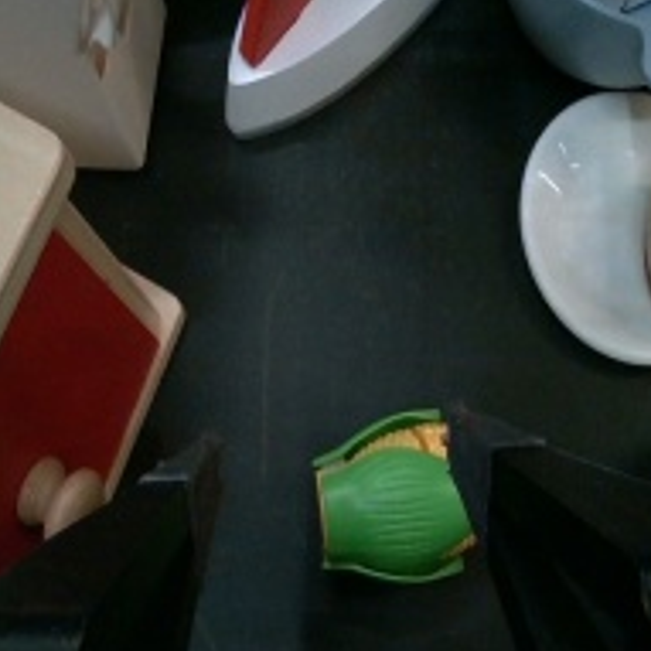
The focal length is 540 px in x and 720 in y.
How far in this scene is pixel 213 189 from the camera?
24.5cm

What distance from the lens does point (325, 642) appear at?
205 mm

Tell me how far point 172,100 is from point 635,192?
21.0cm

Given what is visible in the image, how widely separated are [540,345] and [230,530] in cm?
14.0

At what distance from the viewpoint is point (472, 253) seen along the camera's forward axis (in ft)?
0.759

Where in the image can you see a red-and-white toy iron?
(328,8)

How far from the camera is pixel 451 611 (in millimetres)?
204

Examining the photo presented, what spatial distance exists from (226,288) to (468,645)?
0.148 metres

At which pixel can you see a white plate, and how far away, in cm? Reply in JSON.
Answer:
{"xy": [598, 260], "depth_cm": 22.4}

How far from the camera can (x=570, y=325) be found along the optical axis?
0.706ft

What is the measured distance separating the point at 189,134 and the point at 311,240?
71 millimetres

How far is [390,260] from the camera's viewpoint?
0.233 metres

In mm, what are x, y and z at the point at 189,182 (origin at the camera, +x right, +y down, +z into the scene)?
(-62, -49, 246)

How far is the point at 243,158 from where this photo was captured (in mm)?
247

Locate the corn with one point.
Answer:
(393, 506)

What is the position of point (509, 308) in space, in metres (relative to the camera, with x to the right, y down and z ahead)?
(0.077, -0.005, 0.225)

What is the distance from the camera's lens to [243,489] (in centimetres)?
21.9
